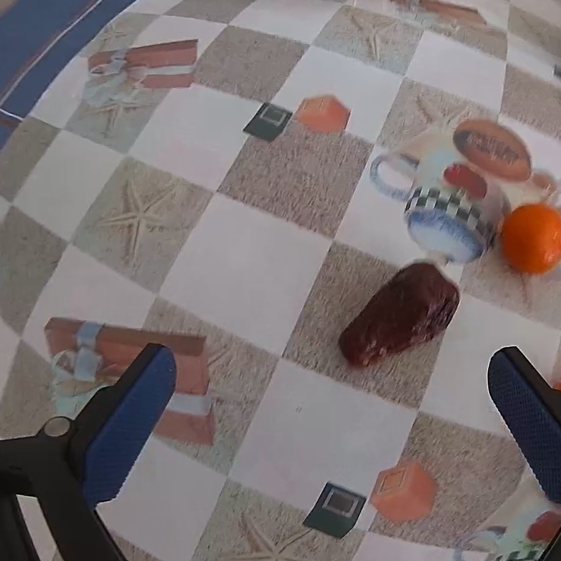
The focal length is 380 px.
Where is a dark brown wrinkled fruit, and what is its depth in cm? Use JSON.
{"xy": [412, 309], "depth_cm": 15.0}
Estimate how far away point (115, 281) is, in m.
0.173
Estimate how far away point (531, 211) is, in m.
0.170
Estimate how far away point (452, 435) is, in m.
0.154
